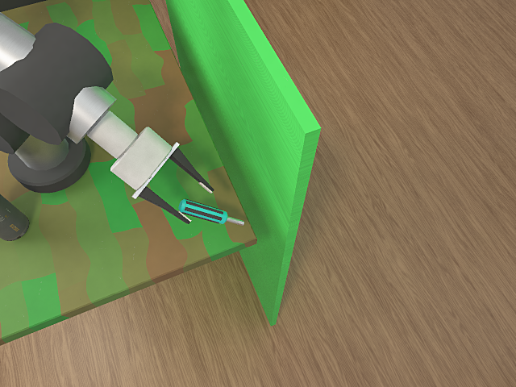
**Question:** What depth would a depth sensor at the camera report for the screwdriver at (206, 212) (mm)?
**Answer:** 630 millimeters

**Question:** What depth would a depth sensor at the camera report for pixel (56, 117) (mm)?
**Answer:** 503 millimeters

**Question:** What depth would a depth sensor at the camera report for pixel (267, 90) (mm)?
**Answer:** 548 millimeters

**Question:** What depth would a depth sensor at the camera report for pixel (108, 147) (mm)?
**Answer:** 564 millimeters

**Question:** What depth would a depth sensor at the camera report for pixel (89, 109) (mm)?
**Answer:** 528 millimeters

